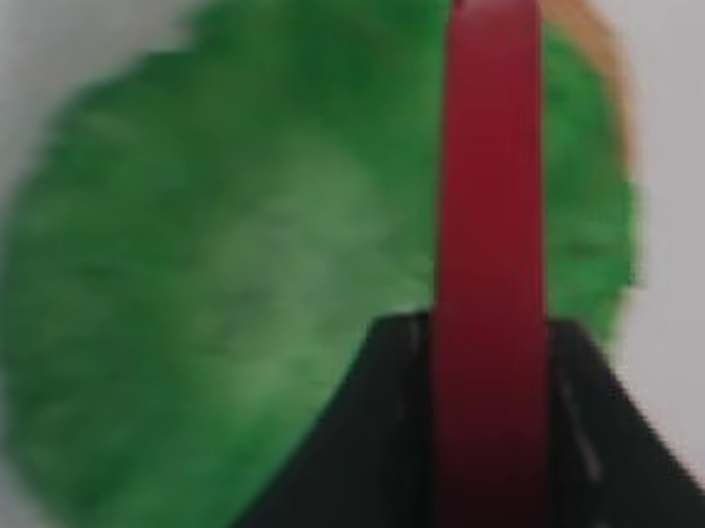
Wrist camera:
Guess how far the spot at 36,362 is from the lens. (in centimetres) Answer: 20.7
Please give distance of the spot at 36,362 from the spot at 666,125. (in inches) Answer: 5.2
